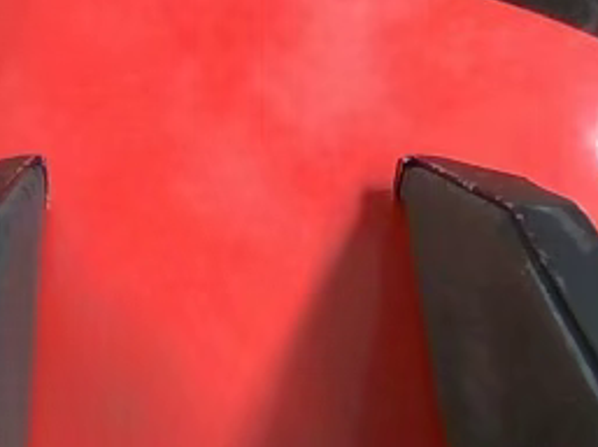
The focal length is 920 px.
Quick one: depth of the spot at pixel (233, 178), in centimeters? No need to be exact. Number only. 12
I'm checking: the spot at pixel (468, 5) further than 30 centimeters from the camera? nope
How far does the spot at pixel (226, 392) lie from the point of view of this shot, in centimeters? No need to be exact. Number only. 10
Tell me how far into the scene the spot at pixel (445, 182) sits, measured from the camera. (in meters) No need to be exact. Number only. 0.10
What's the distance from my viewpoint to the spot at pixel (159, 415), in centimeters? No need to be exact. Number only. 10
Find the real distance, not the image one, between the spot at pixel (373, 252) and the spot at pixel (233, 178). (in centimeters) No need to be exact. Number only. 2
